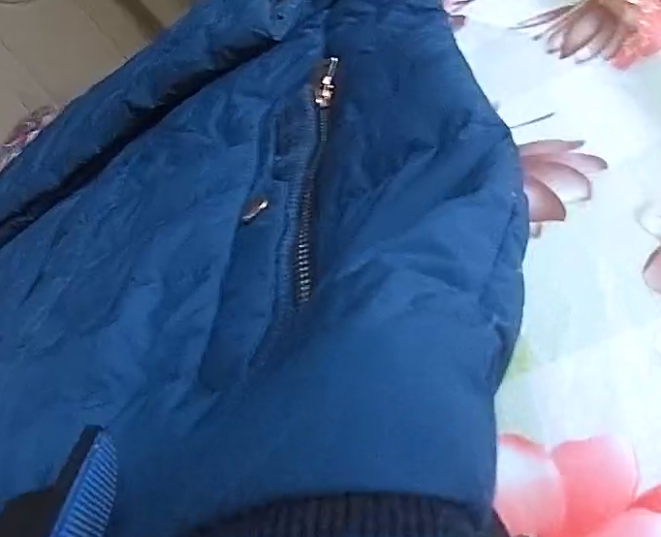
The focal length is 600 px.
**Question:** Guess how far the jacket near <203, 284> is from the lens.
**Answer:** It's roughly 190 millimetres from the lens.

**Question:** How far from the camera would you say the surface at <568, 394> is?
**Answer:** Roughly 117 millimetres.

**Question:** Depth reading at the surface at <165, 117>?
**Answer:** About 360 millimetres from the camera.

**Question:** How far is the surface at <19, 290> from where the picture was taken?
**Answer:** Approximately 317 millimetres.

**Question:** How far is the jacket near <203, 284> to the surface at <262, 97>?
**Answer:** 133 millimetres or so.

